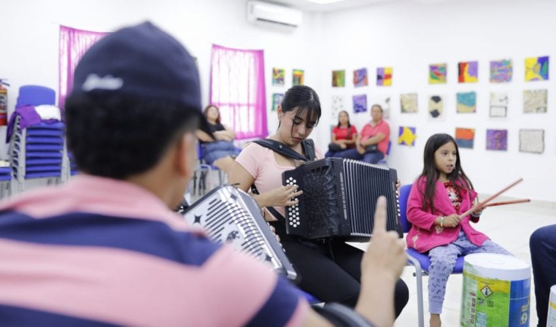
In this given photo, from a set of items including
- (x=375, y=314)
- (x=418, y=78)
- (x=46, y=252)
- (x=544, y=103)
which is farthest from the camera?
(x=418, y=78)

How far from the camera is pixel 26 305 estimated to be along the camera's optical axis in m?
0.53

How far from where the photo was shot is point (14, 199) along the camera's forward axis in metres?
0.63

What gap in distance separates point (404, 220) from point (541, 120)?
424cm

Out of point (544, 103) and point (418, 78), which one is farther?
point (418, 78)

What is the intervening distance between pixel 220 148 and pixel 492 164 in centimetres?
347

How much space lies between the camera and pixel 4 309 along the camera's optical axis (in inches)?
21.2

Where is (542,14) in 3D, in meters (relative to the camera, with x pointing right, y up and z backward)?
(3.13, 1.77, -5.83)

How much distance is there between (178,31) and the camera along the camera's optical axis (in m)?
6.47

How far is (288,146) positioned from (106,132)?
1722 mm

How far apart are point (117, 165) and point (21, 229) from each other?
13 cm

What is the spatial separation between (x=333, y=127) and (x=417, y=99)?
1.48m

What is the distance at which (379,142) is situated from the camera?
705cm

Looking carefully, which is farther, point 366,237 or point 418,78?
point 418,78

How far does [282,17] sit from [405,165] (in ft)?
9.35

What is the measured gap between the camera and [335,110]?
8008 millimetres

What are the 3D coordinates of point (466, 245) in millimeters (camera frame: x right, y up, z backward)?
(910, -397, -2385)

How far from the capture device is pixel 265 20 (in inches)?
285

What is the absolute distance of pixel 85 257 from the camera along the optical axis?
54cm

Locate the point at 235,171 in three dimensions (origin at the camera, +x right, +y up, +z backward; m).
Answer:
(-0.19, -0.04, -2.18)

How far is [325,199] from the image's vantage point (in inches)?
78.8

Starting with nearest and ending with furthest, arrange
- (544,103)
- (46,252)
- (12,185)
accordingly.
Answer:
(46,252)
(12,185)
(544,103)
